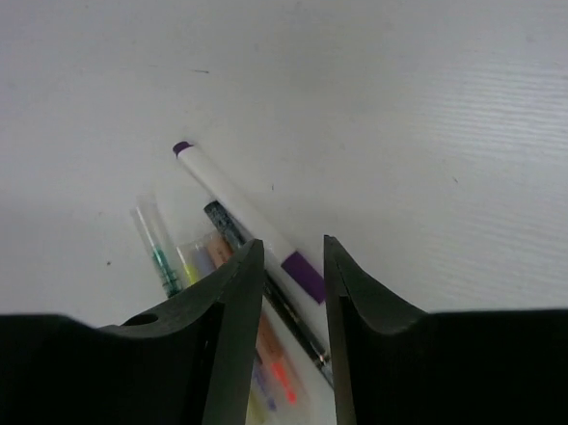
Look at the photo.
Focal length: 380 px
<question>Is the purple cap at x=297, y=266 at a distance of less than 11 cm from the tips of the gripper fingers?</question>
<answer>Yes</answer>
